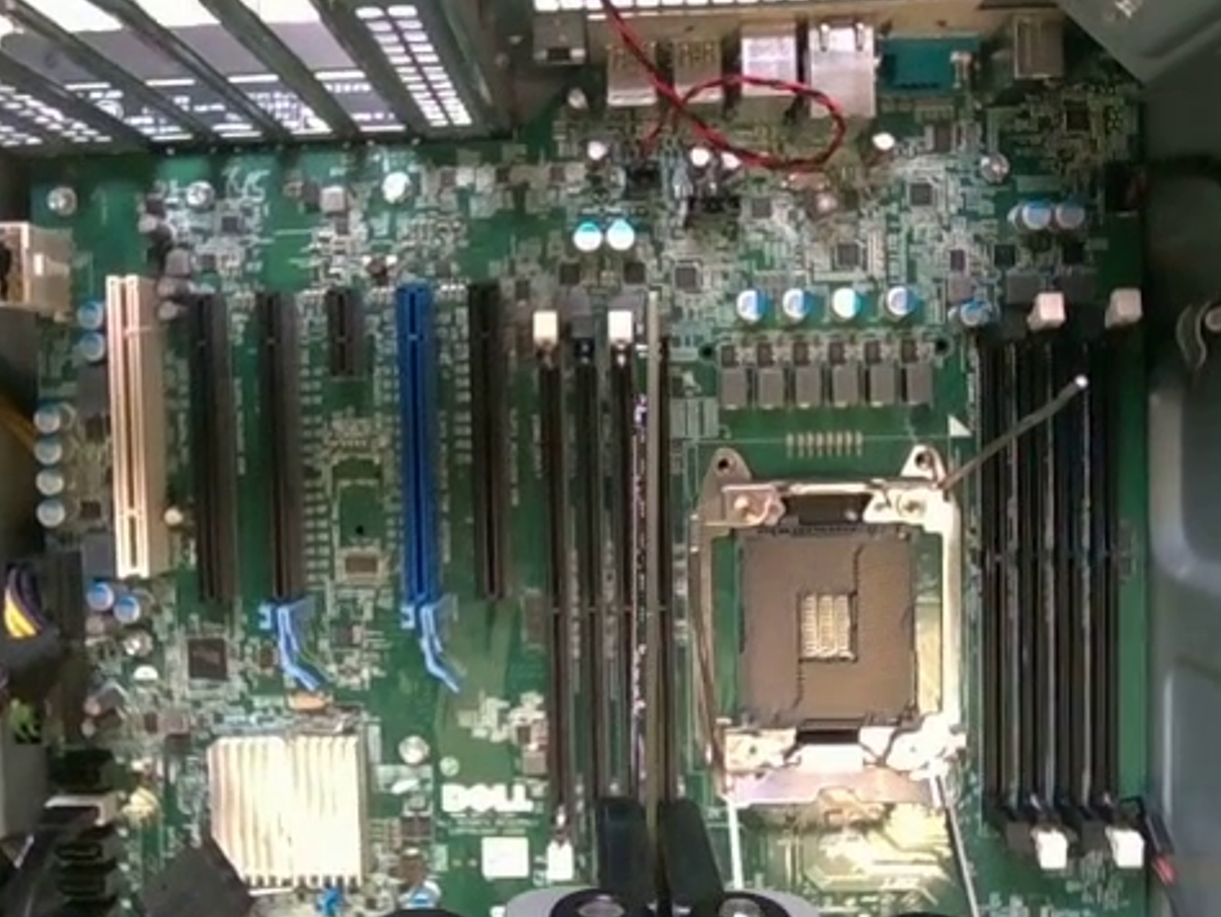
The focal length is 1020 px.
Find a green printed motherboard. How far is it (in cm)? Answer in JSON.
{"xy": [382, 397], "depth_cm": 29.8}
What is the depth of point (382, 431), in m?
0.30
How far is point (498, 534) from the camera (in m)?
0.29
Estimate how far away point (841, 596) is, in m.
0.29
